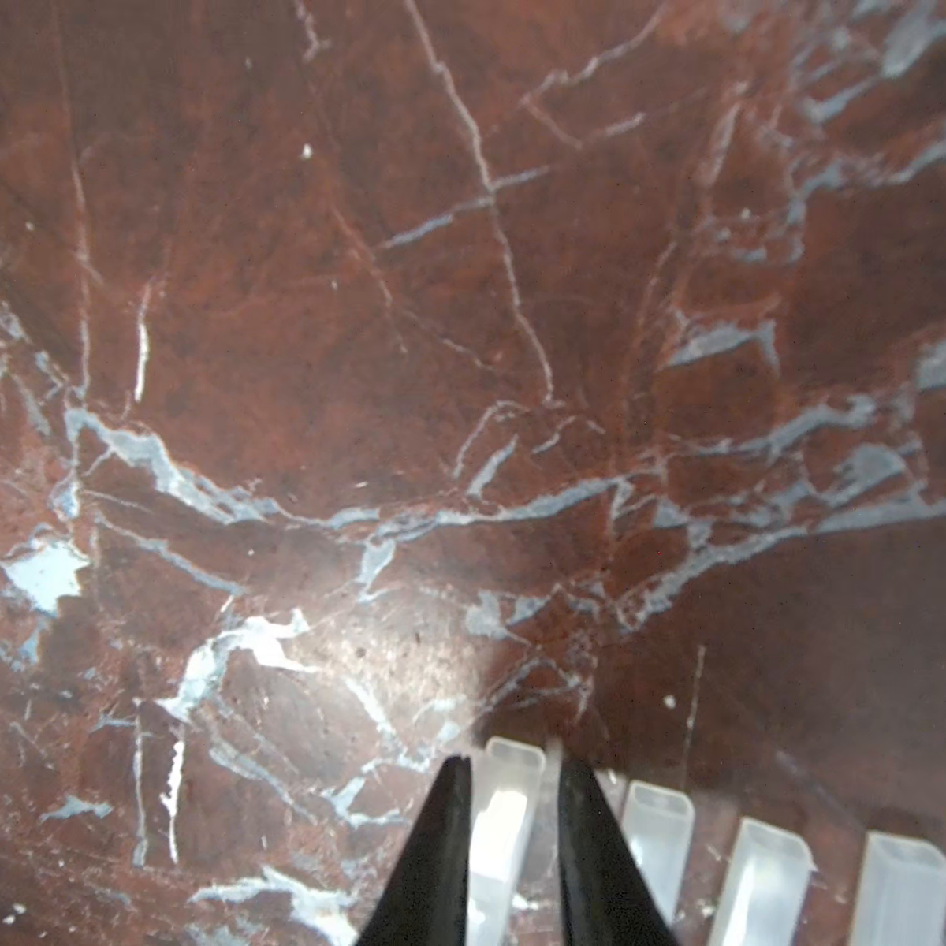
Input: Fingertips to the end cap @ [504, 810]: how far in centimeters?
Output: It measures 1.2 cm.
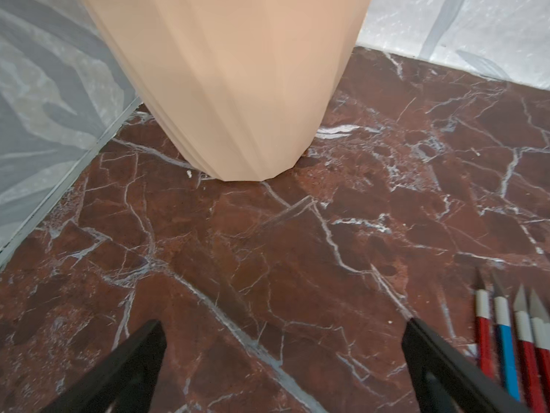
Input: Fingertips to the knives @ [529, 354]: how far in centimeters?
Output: It measures 21.1 cm.
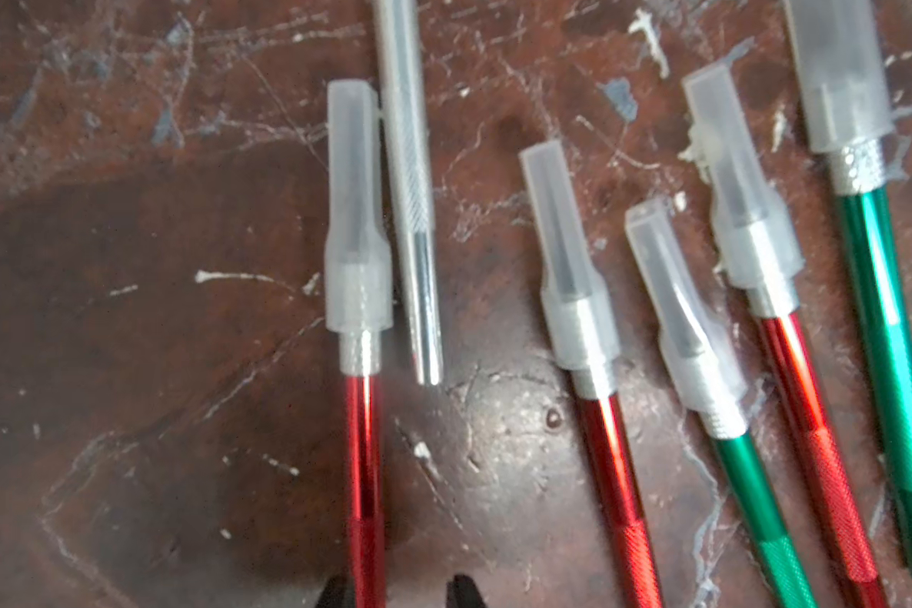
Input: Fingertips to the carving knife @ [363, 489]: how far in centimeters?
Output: It measures 2.0 cm.
